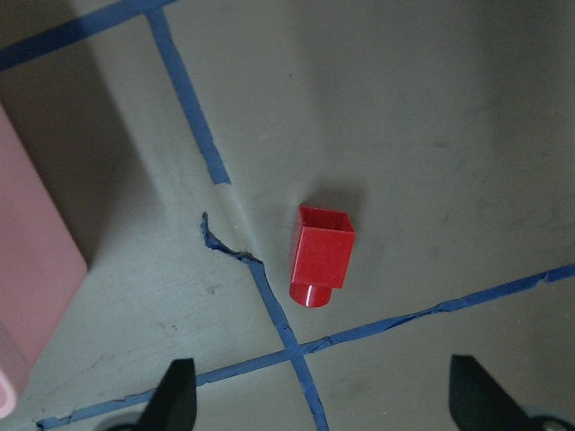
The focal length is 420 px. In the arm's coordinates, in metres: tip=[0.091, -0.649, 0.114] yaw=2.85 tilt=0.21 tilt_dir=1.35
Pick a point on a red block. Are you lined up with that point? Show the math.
Red block: pixel (324, 231)
Where the gripper would land: (307, 271)
Offset right in the picture: about 0.009 m
Offset up in the picture: about 0.025 m
Picture right, in the arm's axes = (cos(yaw), sin(yaw)) = (cos(2.85), sin(2.85)) = (-0.958, 0.287)
Picture up, in the arm's axes = (-sin(yaw), cos(yaw)) = (-0.287, -0.958)
Move = offset right * picture right + offset up * picture up = 0.009 * (-0.958, 0.287) + 0.025 * (-0.287, -0.958) = (-0.016, -0.021) m
New position = tip + move = (0.091, -0.649) + (-0.016, -0.021) = (0.075, -0.670) m
Length of the move = sqrt((-0.016)^2 + (-0.021)^2) = 0.026 m
Lined up (within 0.02 m)? 0.026 >= 0.02, so no
